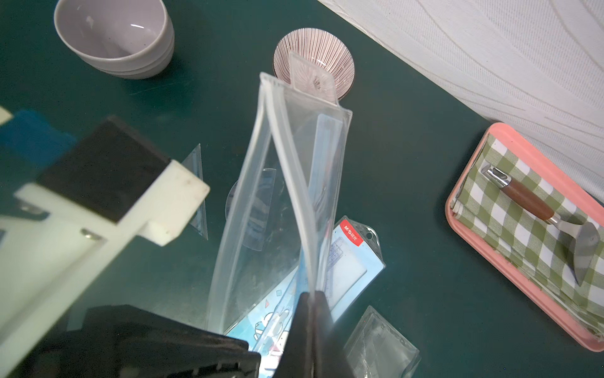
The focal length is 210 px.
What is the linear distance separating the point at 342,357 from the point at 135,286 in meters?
0.29

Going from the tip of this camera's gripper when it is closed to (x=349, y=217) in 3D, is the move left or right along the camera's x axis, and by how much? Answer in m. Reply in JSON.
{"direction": "right", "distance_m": 0.058}

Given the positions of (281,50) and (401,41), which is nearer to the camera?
(281,50)

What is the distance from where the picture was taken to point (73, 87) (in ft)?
0.93

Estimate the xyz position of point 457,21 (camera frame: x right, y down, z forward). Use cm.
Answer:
(23.5, -24.1, 33.5)

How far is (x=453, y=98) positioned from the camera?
39.8 centimetres

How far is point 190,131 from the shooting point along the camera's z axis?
29.8cm

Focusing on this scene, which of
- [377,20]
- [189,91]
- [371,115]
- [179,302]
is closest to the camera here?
[179,302]

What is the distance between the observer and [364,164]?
33.3 cm

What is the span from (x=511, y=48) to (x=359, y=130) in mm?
256

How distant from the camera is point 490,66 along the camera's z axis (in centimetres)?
35.5

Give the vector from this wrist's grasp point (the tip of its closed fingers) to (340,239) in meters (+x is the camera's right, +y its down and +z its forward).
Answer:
(0.043, 0.021, 0.200)

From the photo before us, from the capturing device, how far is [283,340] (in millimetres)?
257

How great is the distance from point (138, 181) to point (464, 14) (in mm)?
458

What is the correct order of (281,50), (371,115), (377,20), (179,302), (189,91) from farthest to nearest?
(377,20), (371,115), (189,91), (281,50), (179,302)

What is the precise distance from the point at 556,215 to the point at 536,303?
0.439 ft

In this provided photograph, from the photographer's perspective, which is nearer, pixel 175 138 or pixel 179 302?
pixel 179 302

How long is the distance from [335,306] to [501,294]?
265mm

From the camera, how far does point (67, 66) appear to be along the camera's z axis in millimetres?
289

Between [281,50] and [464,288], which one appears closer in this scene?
[281,50]

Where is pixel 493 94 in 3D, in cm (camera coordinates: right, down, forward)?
(33.2, -15.2, 38.4)

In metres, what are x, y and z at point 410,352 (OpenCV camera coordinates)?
(0.133, 0.207, 0.279)

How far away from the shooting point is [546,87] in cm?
33.5

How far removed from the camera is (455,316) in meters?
0.30

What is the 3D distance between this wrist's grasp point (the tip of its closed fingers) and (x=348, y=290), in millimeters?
205

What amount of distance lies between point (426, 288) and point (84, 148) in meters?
0.37

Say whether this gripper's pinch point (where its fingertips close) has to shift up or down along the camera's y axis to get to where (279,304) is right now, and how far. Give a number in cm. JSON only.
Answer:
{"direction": "down", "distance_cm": 9.1}
